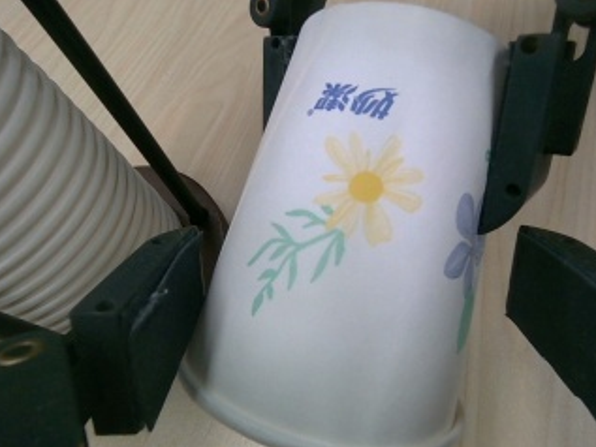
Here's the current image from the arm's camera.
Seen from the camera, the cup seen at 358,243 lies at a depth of 7.0 cm.
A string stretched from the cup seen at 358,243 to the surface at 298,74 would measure 3.8 cm.
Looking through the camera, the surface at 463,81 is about 7.5 cm away.
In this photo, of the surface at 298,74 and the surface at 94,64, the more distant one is the surface at 94,64.
